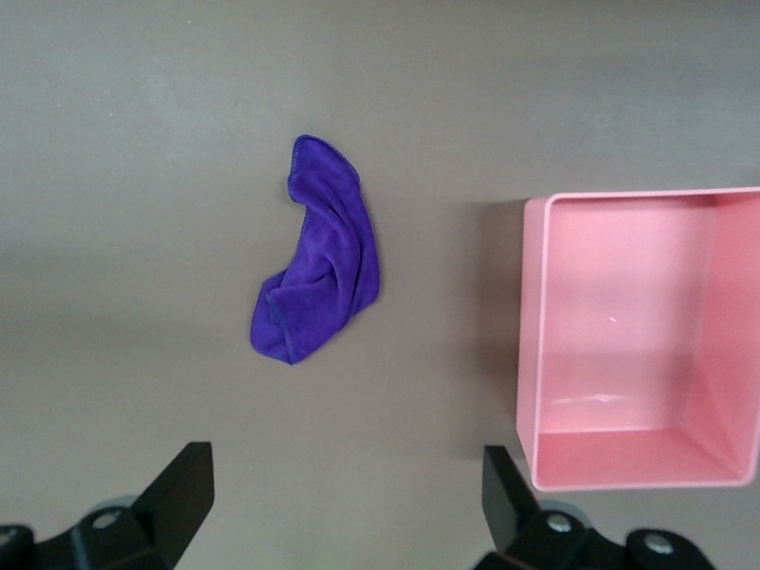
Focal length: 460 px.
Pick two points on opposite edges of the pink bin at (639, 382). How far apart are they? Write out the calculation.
Physical span ≈ 32.6 cm
Edges: (638, 192), (638, 487)
Span in the image = 487 - 192 = 295 px
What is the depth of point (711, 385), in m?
0.545
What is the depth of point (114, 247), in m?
0.542
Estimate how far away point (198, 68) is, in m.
0.495
